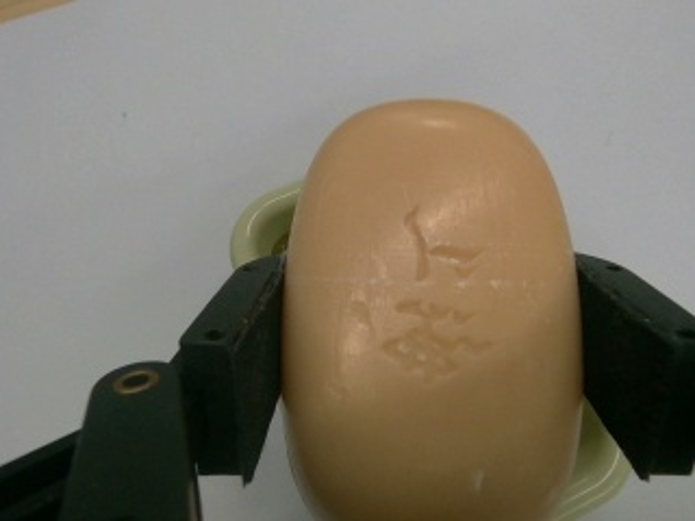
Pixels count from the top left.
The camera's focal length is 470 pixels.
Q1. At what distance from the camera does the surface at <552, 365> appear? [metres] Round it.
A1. About 0.08 m.

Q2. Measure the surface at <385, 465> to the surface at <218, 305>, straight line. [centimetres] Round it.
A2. I'd say 4 cm.

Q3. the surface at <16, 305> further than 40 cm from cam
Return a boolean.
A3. false

